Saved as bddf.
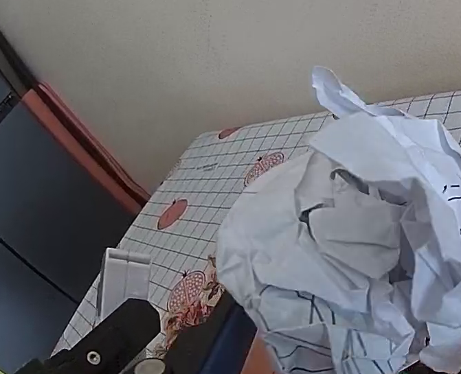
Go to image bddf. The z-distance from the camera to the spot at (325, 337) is 3.4 inches.
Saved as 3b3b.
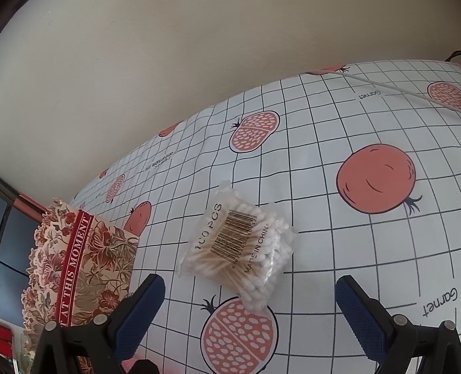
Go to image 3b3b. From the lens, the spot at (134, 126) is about 18.5 inches away.
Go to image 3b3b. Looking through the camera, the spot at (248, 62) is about 12.4 inches away.
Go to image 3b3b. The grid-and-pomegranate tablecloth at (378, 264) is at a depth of 3.8 inches.
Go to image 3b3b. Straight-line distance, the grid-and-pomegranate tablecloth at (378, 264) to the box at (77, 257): 10.5 inches.
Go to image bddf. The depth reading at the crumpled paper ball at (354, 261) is 3.4 inches.
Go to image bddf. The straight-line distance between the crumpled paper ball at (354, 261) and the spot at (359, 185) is 0.7 inches.
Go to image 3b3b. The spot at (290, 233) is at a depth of 4.8 inches.
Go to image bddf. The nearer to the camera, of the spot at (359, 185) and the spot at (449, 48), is the spot at (359, 185).
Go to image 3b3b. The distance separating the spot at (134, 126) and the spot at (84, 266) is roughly 15.5 inches.
